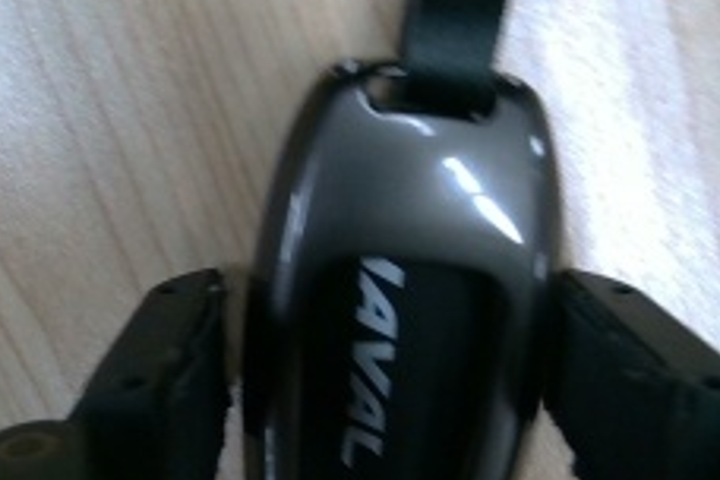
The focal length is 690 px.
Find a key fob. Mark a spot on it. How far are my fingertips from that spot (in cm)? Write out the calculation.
Where the fingertips would meet: at (381, 320), depth ≈ 11.2 cm
Key fob: at (405, 257), depth ≈ 8.1 cm
Ahead = object depth - fingertip depth = 8.1 - 11.2 = -3.1 cm
Right of the fingertips ≈ 0.0 cm
Down from the fingertips ≈ -0.9 cm
Total distance = √(ahead² + right² + down²) = √((-3.1)² + 0.0² + (-0.9)²) = 3.2 cm
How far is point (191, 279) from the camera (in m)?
0.105
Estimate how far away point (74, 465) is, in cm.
6.2
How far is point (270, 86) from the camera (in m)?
0.099
